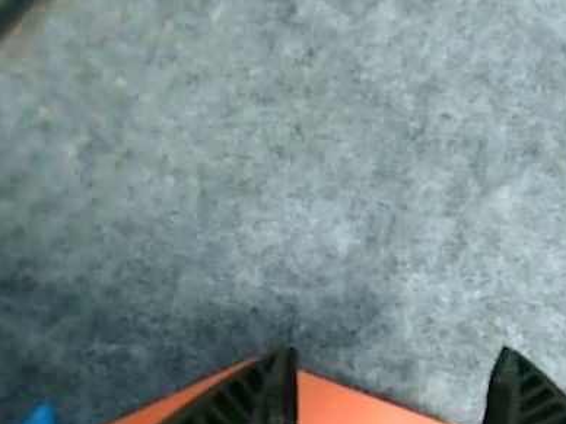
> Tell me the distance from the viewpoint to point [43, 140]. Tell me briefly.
About 5.7 inches from the camera.
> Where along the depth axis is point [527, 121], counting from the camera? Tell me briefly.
Depth: 6.5 inches.
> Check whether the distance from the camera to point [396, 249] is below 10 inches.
yes
